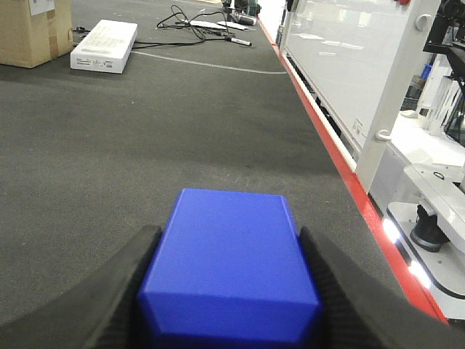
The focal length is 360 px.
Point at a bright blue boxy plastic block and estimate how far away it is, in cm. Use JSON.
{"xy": [228, 283], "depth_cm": 8.6}
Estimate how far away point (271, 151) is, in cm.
75.0
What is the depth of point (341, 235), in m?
0.538
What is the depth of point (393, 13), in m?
0.644
